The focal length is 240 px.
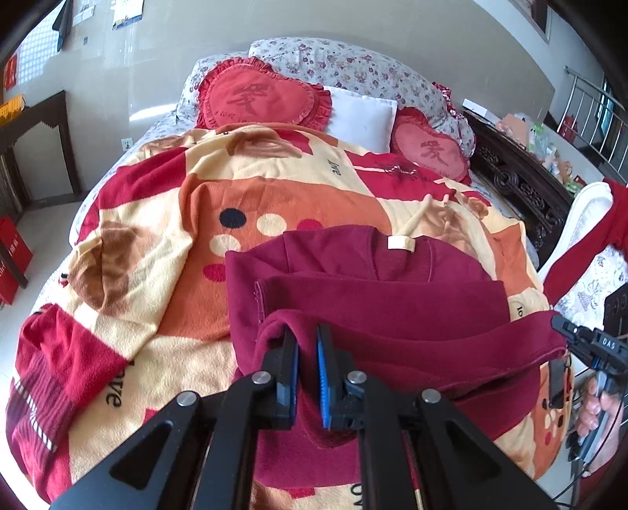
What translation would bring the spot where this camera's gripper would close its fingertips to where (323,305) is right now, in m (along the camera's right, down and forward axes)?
(0.021, 0.003, 0.108)

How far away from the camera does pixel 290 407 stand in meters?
0.067

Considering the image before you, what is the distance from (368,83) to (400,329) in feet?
2.996

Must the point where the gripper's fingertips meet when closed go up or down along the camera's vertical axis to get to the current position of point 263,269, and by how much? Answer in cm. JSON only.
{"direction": "up", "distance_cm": 3.3}

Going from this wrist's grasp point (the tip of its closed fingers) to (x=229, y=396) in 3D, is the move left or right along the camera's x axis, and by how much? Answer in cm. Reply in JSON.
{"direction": "left", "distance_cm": 2.3}

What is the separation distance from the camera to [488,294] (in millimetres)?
287

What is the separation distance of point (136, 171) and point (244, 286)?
25.9cm

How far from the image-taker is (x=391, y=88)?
0.715 meters

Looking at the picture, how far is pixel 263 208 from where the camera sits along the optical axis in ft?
0.985

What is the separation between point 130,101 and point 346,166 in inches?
49.98

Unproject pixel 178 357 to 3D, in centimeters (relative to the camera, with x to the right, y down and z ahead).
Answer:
(-11.8, 8.5, 19.5)

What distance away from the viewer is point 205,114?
615 millimetres

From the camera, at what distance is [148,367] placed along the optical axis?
0.177 m

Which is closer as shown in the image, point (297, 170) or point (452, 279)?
point (452, 279)

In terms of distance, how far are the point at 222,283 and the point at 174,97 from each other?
1.213 m

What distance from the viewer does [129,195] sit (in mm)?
268

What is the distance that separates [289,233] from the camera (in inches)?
11.03

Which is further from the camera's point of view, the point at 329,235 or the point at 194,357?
the point at 329,235

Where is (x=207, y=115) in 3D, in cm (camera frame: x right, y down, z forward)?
(-29.9, -48.0, 60.1)

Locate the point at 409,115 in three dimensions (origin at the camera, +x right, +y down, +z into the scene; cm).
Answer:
(43.9, -63.0, 77.6)

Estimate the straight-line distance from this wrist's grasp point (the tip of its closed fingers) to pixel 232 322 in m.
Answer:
0.105

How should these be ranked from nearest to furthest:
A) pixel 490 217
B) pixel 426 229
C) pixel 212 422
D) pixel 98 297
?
pixel 212 422, pixel 98 297, pixel 426 229, pixel 490 217

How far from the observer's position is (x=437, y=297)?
10.80 inches

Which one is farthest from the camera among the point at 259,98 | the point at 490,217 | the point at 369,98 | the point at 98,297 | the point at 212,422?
the point at 369,98

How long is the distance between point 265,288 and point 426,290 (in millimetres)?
201

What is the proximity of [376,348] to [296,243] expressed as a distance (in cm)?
16.6

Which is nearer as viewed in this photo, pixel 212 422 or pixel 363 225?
pixel 212 422
